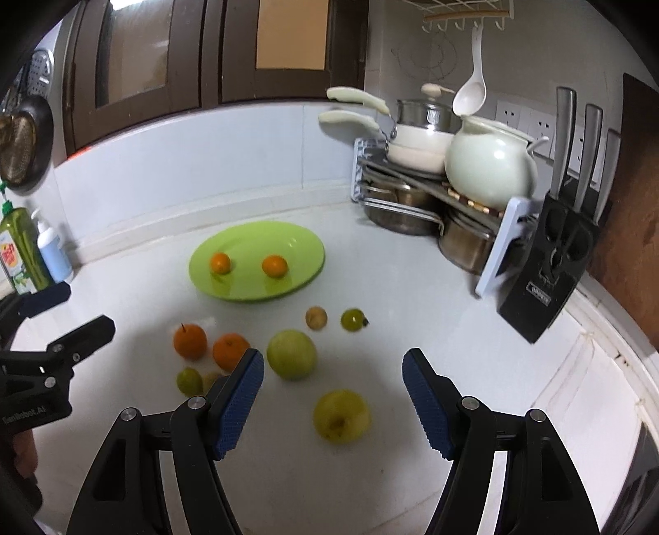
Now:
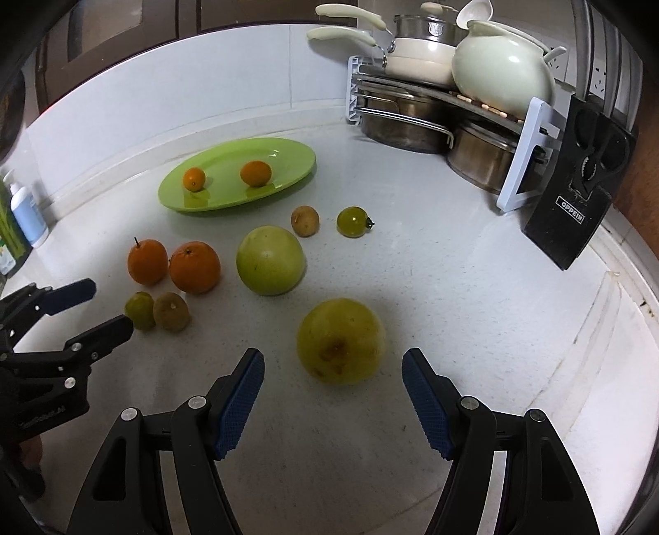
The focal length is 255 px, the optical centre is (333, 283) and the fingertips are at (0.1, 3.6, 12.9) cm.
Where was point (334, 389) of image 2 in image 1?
[336, 444]
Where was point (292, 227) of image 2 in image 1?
[306, 324]
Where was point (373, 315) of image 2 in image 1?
[367, 399]
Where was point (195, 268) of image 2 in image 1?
[235, 356]
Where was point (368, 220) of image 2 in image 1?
[365, 320]
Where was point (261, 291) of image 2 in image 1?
[285, 377]
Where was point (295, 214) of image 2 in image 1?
[309, 314]
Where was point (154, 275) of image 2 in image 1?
[197, 353]
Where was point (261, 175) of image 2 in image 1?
[279, 270]
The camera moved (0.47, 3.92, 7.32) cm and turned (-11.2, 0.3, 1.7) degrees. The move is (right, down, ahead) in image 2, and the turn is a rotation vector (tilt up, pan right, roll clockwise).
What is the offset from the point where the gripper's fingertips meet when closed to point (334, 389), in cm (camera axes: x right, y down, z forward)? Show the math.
In image 1: (336, 444)
Lens distortion: too large to triangulate
Depth ≈ 14.2 cm
Right of the camera ≈ 0.1 cm
Down from the camera ≈ 6.3 cm
From the fingertips = (right, down, depth) - fingertips = (0.1, 6.3, 14.2) - (0.1, 3.6, 12.9) = (0.0, 2.7, 1.3) cm
Between the fingers? no
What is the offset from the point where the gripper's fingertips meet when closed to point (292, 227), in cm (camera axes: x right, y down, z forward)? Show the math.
In image 1: (306, 324)
Lens distortion: small
With the camera's turn undone = (306, 324) rotated by (11.2, -0.3, -1.7) degrees = (305, 275)
Disparity in y = 275 - 227 = 48 px
Pixels from centre = 275 - 283 = -8 px
Depth = (focal length · move down - pixels from centre · move ahead) / disparity = (255 · 3.92 - (-8) · 7.32) / 48 = (999.6 - (-58.56)) / 48 = 1058.16 / 48 = 22.0 cm
Right of the camera ≈ -3.7 cm
Down from the camera ≈ -5.0 cm
From the fingertips = (right, down, depth) - fingertips = (-3.7, -5.0, 22.0) - (0.1, 3.6, 12.9) = (-3.8, -8.6, 9.1) cm
Between the fingers? no
